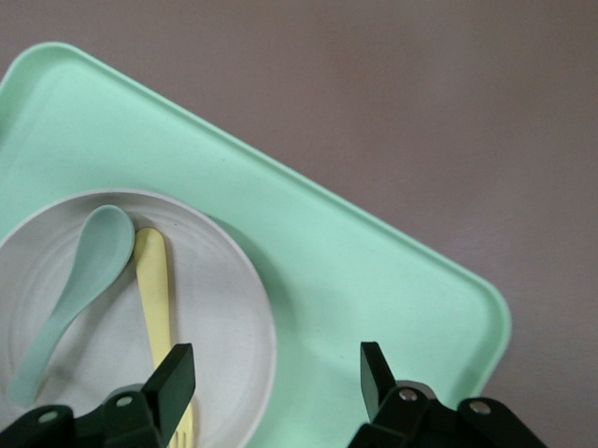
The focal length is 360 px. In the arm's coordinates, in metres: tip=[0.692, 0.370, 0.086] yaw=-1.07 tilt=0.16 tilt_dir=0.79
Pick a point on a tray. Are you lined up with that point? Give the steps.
Tray: at (348, 280)
Spot straight below the gripper: (290, 316)
Offset right in the picture ≈ 0.041 m
Offset up in the picture ≈ 0.024 m
Picture right, in the arm's axes = (cos(yaw), sin(yaw)) = (cos(-1.07), sin(-1.07)) = (0.480, -0.877)
Picture up, in the arm's axes = (-sin(yaw), cos(yaw)) = (0.877, 0.480)
Move = offset right × picture right + offset up × picture up = 0.041 × (0.480, -0.877) + 0.024 × (0.877, 0.480) = (0.041, -0.024) m
Target = tip + move = (0.692, 0.370) + (0.041, -0.024) = (0.733, 0.346) m
Length of the move = √(0.041² + (-0.024)²) = 0.048 m
Lined up (within 0.02 m)? 0.048 ≥ 0.02, so no
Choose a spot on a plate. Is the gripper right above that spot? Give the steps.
Plate: at (220, 313)
Spot straight below the gripper: (290, 316)
Offset right in the picture ≈ -0.046 m
Offset up in the picture ≈ 0.003 m
Picture right, in the arm's axes = (cos(yaw), sin(yaw)) = (cos(-1.07), sin(-1.07)) = (0.480, -0.877)
Picture up, in the arm's axes = (-sin(yaw), cos(yaw)) = (0.877, 0.480)
Move = offset right × picture right + offset up × picture up = -0.046 × (0.480, -0.877) + 0.003 × (0.877, 0.480) = (-0.019, 0.042) m
Target = tip + move = (0.692, 0.370) + (-0.019, 0.042) = (0.673, 0.412) m
Length of the move = √((-0.019)² + 0.042²) = 0.046 m
Lined up (within 0.02 m)? 0.046 ≥ 0.02, so no
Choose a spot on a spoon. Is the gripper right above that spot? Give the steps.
Spoon: at (106, 237)
Spot straight below the gripper: (290, 316)
Offset right in the picture ≈ -0.116 m
Offset up in the picture ≈ 0.055 m
Picture right, in the arm's axes = (cos(yaw), sin(yaw)) = (cos(-1.07), sin(-1.07)) = (0.480, -0.877)
Picture up, in the arm's axes = (-sin(yaw), cos(yaw)) = (0.877, 0.480)
Move = offset right × picture right + offset up × picture up = -0.116 × (0.480, -0.877) + 0.055 × (0.877, 0.480) = (-0.007, 0.128) m
Target = tip + move = (0.692, 0.370) + (-0.007, 0.128) = (0.685, 0.498) m
Length of the move = √((-0.007)² + 0.128²) = 0.128 m
Lined up (within 0.02 m)? 0.128 ≥ 0.02, so no
